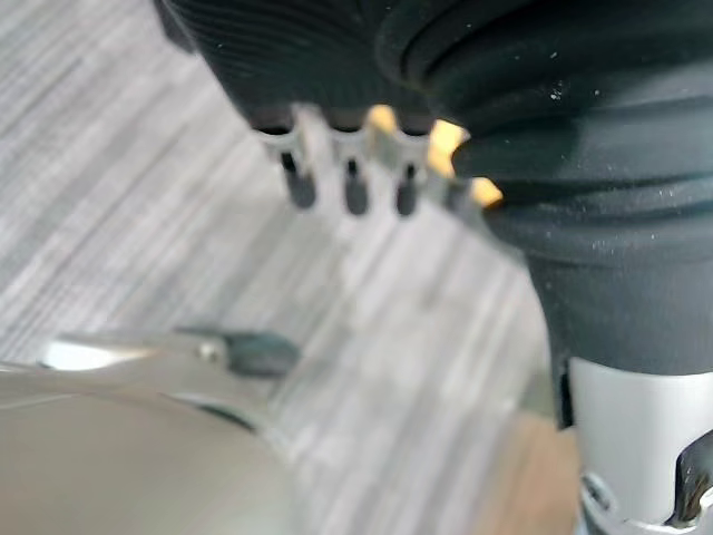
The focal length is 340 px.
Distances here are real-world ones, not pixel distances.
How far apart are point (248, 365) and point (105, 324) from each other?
21.6cm

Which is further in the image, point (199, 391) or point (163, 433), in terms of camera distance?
point (199, 391)

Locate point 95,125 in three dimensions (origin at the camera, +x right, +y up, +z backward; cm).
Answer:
(-43.2, 24.2, -53.9)

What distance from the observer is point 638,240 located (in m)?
0.06

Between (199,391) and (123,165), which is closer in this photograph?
(199,391)

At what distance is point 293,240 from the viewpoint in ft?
1.94

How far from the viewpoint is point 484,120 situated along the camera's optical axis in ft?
0.22

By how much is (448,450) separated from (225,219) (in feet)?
1.88

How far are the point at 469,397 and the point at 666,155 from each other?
0.66 meters

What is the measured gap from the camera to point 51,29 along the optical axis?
54.5 centimetres

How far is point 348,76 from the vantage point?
0.293 ft

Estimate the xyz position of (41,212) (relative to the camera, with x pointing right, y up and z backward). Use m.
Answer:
(-0.486, 0.097, -0.504)

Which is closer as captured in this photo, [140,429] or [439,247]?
[140,429]

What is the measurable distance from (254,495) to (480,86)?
0.583 feet

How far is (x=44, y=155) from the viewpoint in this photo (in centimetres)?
51.6

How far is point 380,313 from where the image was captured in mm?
619

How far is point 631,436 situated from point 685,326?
32mm

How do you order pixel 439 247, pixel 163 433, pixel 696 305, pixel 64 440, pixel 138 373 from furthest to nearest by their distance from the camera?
pixel 439 247 → pixel 138 373 → pixel 163 433 → pixel 64 440 → pixel 696 305

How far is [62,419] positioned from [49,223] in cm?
53.8

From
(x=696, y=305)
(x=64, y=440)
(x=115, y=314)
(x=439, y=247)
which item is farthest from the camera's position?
(x=439, y=247)

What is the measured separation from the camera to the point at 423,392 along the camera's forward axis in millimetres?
624

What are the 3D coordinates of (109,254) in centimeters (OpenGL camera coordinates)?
(-39.2, 3.4, -51.8)

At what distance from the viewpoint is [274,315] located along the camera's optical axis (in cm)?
56.8
